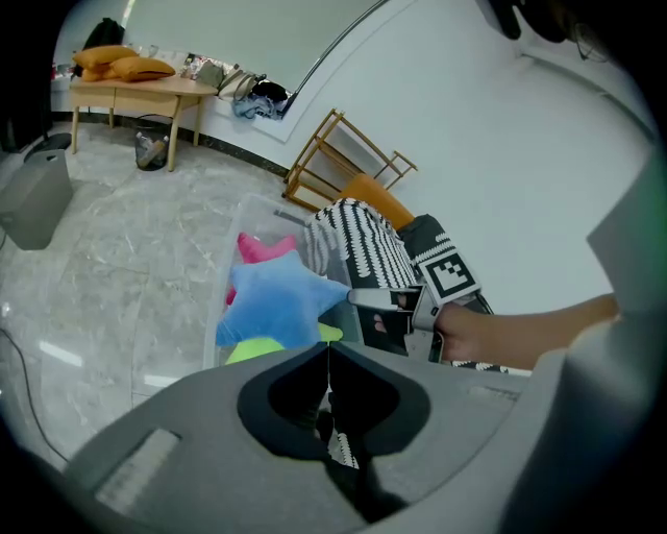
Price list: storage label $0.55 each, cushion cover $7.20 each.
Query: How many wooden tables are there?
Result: There is one wooden table.
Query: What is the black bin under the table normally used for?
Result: It is normally used for holding trash.
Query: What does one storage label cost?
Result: $0.55
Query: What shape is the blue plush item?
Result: It is shaped like a star.
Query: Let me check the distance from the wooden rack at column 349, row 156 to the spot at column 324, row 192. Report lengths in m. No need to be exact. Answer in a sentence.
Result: Taking depth into account, the wooden rack at column 349, row 156 and the spot at column 324, row 192 are 0.39 meters apart.
